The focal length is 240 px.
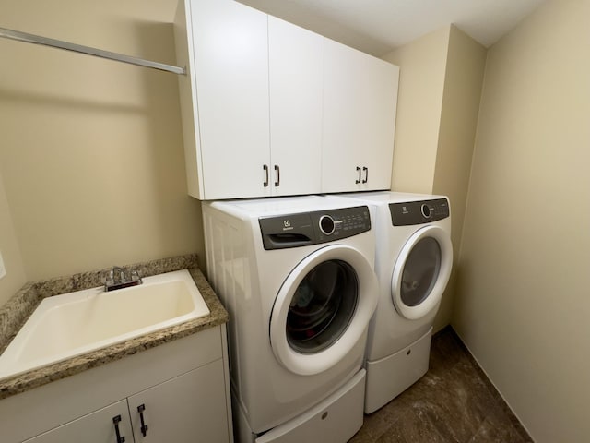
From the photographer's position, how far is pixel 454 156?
172 cm

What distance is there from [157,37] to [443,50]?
1.66 metres

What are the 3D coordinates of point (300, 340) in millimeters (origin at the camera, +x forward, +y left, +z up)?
(1101, -27, -542)

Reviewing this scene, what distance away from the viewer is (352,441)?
131cm

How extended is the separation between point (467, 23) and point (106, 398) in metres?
2.56

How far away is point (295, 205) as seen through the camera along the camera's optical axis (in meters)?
1.08

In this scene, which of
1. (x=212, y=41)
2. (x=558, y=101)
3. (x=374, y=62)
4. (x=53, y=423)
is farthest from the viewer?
(x=374, y=62)

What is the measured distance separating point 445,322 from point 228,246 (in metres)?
2.13

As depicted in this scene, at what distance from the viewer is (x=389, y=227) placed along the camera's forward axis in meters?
1.17

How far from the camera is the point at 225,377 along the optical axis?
3.47 ft

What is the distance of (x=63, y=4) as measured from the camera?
3.42ft

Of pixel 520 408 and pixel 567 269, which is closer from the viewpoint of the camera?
pixel 567 269

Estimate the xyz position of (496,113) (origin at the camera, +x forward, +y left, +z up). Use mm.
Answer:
(1648, -1382, 743)

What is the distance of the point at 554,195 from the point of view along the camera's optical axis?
1238 mm

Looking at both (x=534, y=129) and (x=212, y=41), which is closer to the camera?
(x=212, y=41)

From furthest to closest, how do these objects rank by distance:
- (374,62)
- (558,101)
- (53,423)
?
(374,62)
(558,101)
(53,423)

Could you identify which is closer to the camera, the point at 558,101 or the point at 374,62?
the point at 558,101

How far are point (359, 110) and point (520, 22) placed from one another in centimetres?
108

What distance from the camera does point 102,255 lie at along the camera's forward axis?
1260 millimetres

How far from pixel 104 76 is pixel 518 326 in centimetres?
263

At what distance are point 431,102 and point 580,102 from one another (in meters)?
0.66

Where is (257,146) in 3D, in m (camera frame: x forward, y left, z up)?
(1.22, 0.19, 0.38)

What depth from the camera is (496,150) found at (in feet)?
5.40
